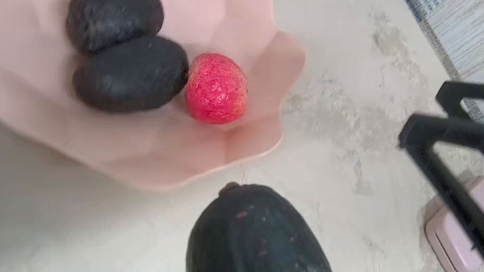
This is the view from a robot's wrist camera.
Two claims: the avocado @ 116,12 is to the left of the red fruit @ 217,79, or the avocado @ 116,12 is to the right of the red fruit @ 217,79, from the camera's view. Which direction appears in the false claim: left or right?
Options: left | right
Answer: right
If the avocado @ 116,12 were nudged slightly to the right from the camera's view, would the avocado @ 116,12 and the red fruit @ 217,79 end up further apart or closer together?
Options: closer together | further apart
Answer: closer together
Suppose you tipped the photo onto its side so its top edge faced right. Which of the red fruit @ 217,79 or the avocado @ 116,12 would sit nearer the left edge?
Options: the avocado | the red fruit
Answer: the red fruit
Would panning the wrist camera slightly right bring the glossy pale-pink scalloped bowl @ 35,63 nearer the image centre?
Options: no | yes
Answer: no
